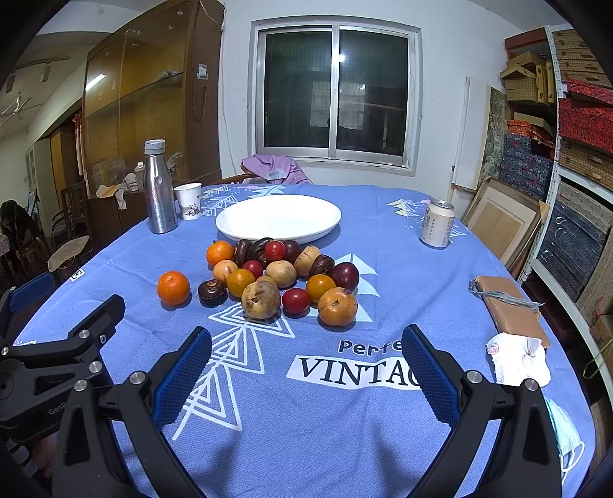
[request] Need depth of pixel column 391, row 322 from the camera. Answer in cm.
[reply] Roughly 26.9 cm.
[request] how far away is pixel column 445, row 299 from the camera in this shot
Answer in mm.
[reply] I'd estimate 299 mm.
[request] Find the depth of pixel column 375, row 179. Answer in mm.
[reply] The camera is 1511 mm from pixel column 375, row 179.
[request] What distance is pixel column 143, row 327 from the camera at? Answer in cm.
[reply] The depth is 23.5 cm.
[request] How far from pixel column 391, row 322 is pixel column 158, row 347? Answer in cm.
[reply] I get 27.7 cm.
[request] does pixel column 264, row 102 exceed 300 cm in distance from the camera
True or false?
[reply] False
